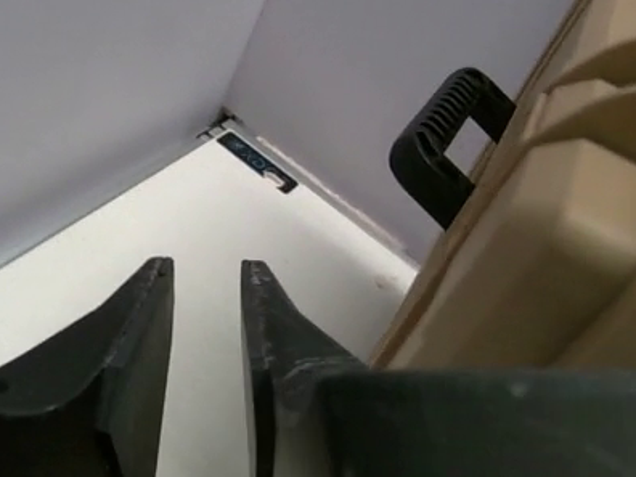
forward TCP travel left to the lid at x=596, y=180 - 1.8 centimeters
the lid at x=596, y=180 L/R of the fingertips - right
